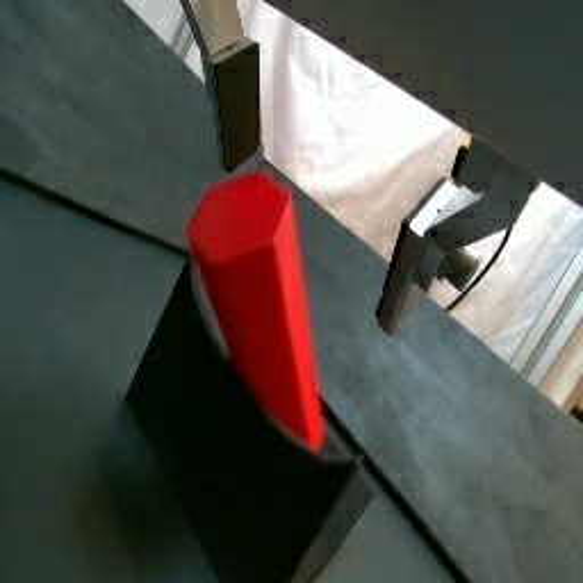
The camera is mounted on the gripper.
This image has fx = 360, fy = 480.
Depth reading at the surface at x=534, y=452? Answer: The surface at x=534, y=452 sits about 0.361 metres away.
depth from camera for the surface at x=267, y=101 Answer: Close to 0.756 metres.
What's the depth of the surface at x=217, y=386 in this frame? Answer: Around 0.174 metres.
The surface at x=527, y=315 is further than the surface at x=249, y=381 by how much? Answer: 0.334 metres, approximately.
depth of the surface at x=581, y=399 Answer: Estimated at 3.188 metres.
